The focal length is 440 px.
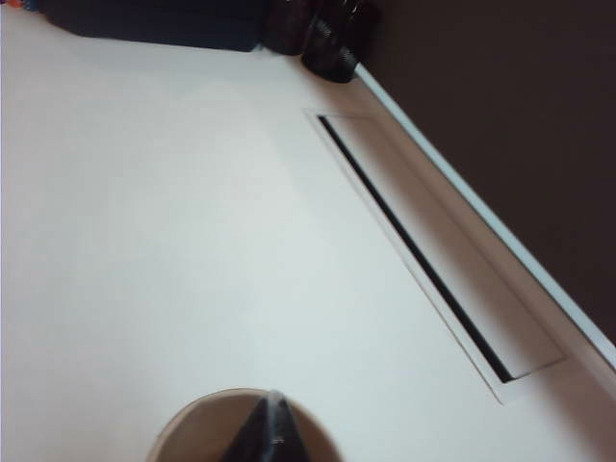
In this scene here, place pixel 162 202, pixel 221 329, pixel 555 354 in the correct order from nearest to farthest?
pixel 221 329 → pixel 162 202 → pixel 555 354

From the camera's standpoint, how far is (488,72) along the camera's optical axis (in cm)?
46.8

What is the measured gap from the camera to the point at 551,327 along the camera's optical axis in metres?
0.404

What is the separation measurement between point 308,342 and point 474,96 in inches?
13.49

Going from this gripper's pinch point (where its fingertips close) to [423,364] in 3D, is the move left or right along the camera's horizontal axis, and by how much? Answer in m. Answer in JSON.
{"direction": "right", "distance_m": 0.090}

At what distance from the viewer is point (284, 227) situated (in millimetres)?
378

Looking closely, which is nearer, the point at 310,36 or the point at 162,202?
the point at 162,202

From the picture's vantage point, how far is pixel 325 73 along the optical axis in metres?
0.630

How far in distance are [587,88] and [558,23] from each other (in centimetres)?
6.8

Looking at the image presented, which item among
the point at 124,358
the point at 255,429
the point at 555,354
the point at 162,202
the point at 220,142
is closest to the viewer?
the point at 255,429

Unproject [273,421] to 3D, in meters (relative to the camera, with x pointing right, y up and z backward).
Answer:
(-0.008, -0.037, -0.085)

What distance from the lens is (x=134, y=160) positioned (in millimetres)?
374

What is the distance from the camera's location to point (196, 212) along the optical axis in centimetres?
35.5

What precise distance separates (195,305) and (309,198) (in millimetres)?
166

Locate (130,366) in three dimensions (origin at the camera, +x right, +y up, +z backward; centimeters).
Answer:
(-10.5, -7.8, -25.2)

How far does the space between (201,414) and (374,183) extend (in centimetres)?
35.5

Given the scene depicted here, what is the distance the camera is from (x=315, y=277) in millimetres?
348

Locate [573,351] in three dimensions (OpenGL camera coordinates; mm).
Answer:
(230, -108, -389)

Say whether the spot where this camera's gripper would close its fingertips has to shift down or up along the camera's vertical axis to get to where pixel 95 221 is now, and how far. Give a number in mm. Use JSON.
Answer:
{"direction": "up", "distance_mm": 43}

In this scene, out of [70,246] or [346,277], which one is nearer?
[70,246]

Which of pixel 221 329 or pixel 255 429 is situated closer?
pixel 255 429

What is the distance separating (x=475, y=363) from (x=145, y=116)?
14.40 inches

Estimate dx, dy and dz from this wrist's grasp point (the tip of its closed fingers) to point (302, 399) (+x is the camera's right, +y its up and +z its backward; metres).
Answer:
(0.002, -0.068, -0.176)

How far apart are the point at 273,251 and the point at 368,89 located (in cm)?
39.7

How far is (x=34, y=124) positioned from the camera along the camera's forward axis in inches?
14.25

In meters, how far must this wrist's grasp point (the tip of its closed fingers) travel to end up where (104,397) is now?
0.181

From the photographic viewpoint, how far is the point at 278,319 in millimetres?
308
